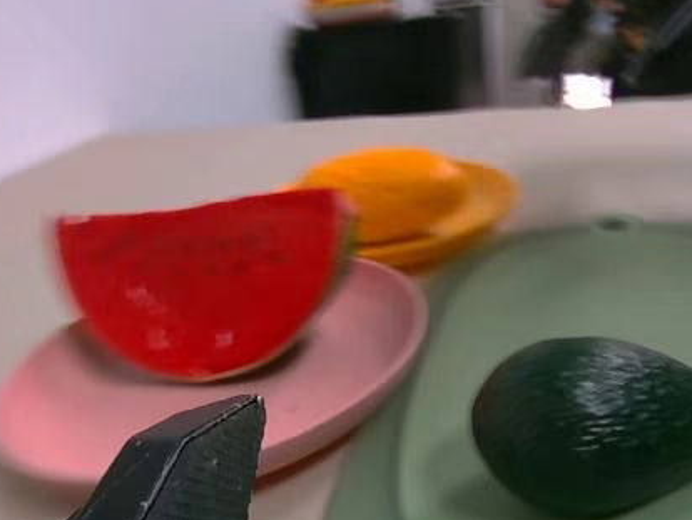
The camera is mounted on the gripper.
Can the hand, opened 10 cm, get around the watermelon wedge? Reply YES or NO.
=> YES
